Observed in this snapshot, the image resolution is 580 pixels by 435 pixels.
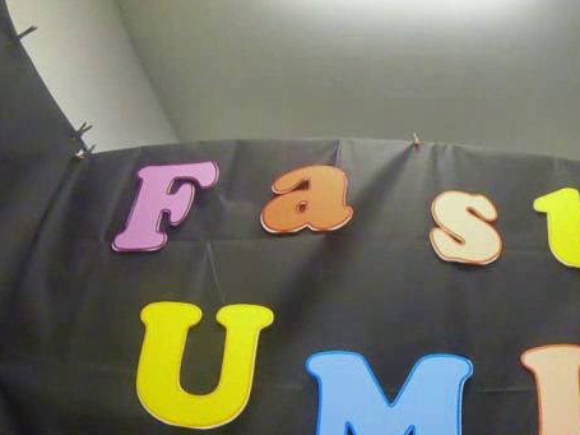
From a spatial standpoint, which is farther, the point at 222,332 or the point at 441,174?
the point at 441,174

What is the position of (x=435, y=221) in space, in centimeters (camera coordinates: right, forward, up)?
(35.3, 96.6, -0.2)

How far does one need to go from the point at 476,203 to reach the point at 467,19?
143.7 centimetres

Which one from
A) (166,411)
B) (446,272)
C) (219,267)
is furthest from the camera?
(219,267)

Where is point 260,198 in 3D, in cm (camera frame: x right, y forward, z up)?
(-7.9, 109.8, 6.0)

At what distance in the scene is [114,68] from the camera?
212.5cm

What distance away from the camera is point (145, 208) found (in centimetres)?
114.5

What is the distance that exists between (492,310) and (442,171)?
0.47m

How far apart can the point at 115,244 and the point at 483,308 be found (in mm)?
964

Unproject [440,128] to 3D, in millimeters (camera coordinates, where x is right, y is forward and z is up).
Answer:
(905, 2453, 685)

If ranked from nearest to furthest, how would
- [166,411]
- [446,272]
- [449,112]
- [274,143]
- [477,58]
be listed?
[166,411] < [446,272] < [274,143] < [477,58] < [449,112]

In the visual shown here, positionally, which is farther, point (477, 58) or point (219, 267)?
point (477, 58)

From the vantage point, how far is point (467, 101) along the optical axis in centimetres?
223.0

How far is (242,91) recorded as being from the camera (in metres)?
2.44

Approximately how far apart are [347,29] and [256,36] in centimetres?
47.5

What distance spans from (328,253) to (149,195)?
581 mm

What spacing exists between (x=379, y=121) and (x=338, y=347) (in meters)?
2.05

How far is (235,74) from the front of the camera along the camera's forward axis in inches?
91.75

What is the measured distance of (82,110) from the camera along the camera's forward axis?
6.528 ft

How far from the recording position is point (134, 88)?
2.32 metres

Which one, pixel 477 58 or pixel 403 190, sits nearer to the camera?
pixel 403 190

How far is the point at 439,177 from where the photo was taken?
106.1cm

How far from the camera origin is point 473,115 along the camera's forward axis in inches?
90.65
